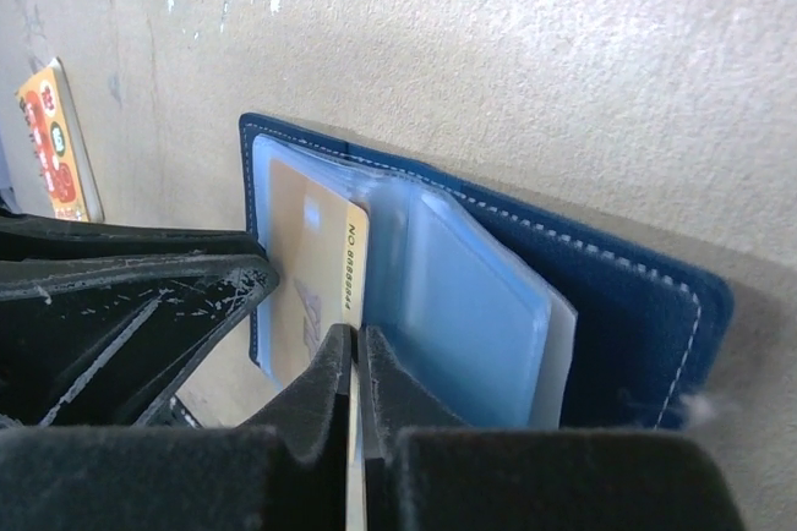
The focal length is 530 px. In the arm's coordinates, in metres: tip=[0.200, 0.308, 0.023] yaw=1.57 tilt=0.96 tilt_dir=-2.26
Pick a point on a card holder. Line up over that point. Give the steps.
Card holder: pixel (651, 304)
Spot straight below the gripper: (393, 318)
Offset right in the image ≈ 0.071 m
Offset up in the image ≈ 0.027 m
Image right, in the arm's axes = (cos(yaw), sin(yaw)) = (cos(1.57), sin(1.57)) = (0.001, 1.000)
Image up, in the arm's axes = (-sin(yaw), cos(yaw)) = (-1.000, 0.001)
Move = offset right * image right + offset up * image up = 0.071 * (0.001, 1.000) + 0.027 * (-1.000, 0.001) = (-0.027, 0.071) m
Goal = tip + move = (0.200, 0.308) + (-0.027, 0.071) = (0.173, 0.379) m
Length of the move = sqrt((-0.027)^2 + 0.071^2) = 0.076 m
Lined up already (within 0.02 m)? 0.076 >= 0.02, so no
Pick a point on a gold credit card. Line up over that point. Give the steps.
Gold credit card: pixel (320, 224)
Spot straight below the gripper: (393, 318)
Offset right in the image ≈ -0.014 m
Offset up in the image ≈ 0.028 m
Image right, in the arm's axes = (cos(yaw), sin(yaw)) = (cos(1.57), sin(1.57)) = (0.001, 1.000)
Image up, in the arm's axes = (-sin(yaw), cos(yaw)) = (-1.000, 0.001)
Move = offset right * image right + offset up * image up = -0.014 * (0.001, 1.000) + 0.028 * (-1.000, 0.001) = (-0.028, -0.014) m
Goal = tip + move = (0.200, 0.308) + (-0.028, -0.014) = (0.172, 0.294) m
Length of the move = sqrt((-0.028)^2 + (-0.014)^2) = 0.031 m
Lined up already (within 0.02 m)? 0.031 >= 0.02, so no
